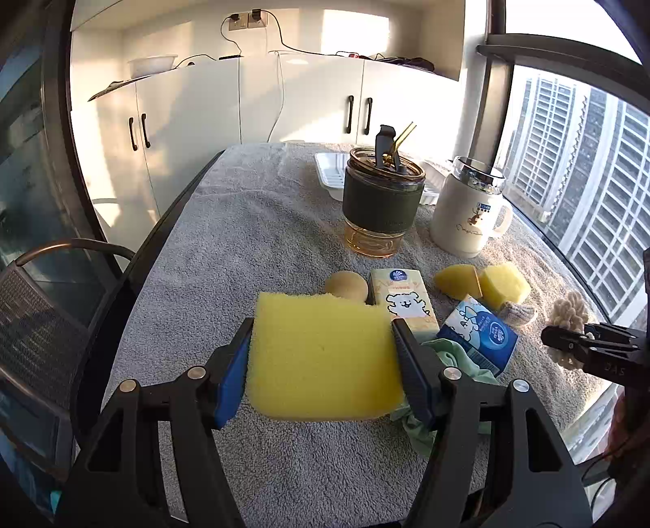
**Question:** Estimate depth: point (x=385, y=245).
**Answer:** about 27.7 cm

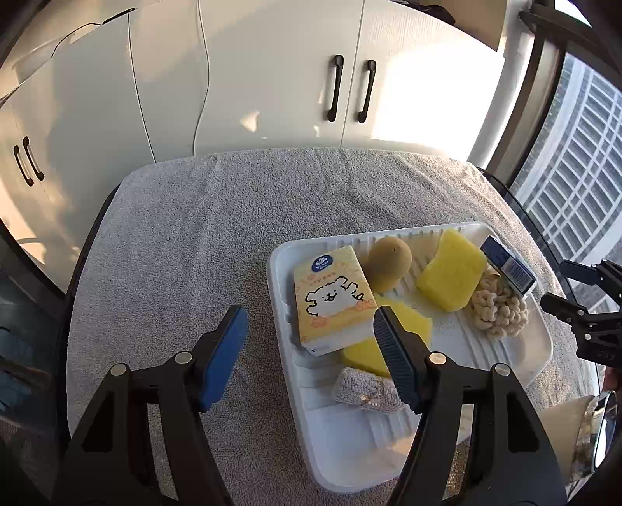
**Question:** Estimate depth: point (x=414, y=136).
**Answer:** about 46.0 cm

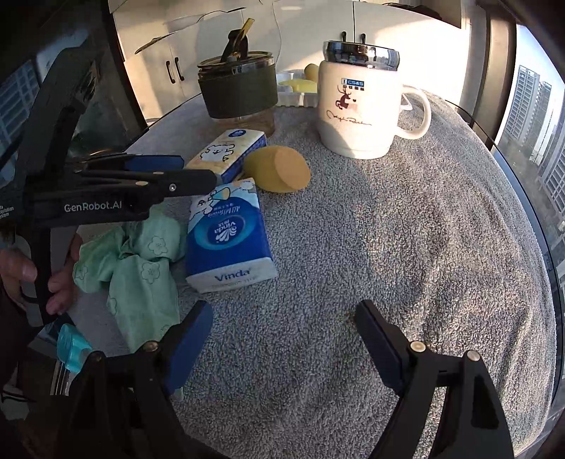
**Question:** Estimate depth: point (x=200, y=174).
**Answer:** about 13.6 cm

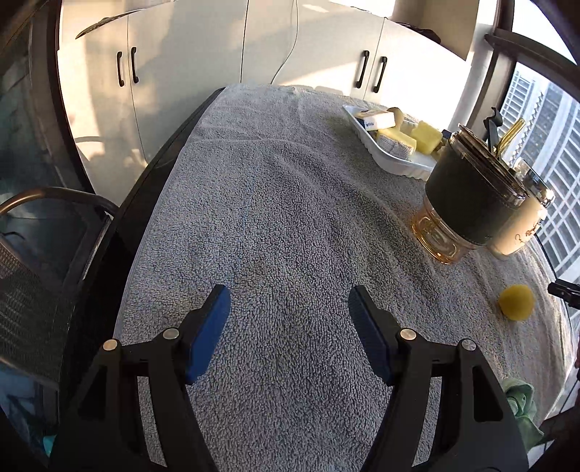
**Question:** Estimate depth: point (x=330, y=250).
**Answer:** about 16.9 cm

